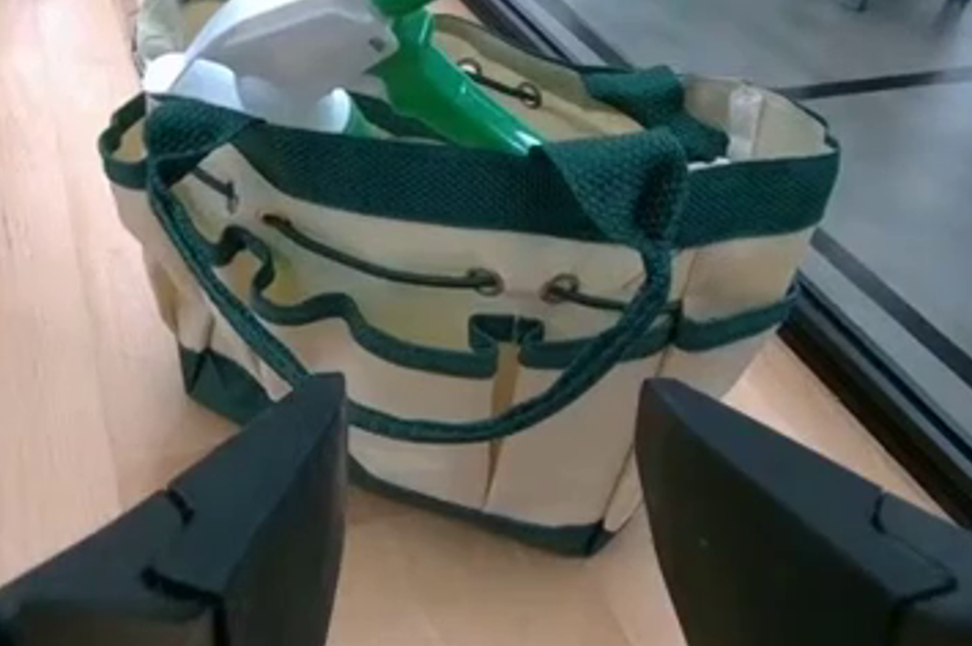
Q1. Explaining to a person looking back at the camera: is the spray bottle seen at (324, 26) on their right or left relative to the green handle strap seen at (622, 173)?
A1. Right.

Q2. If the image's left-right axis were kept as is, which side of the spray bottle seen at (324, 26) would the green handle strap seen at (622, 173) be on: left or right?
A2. Right.

